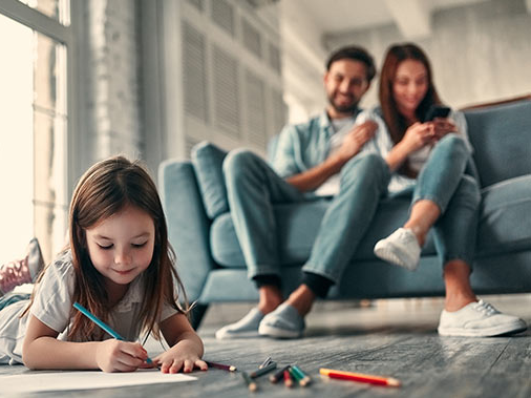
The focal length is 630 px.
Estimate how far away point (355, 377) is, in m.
0.866
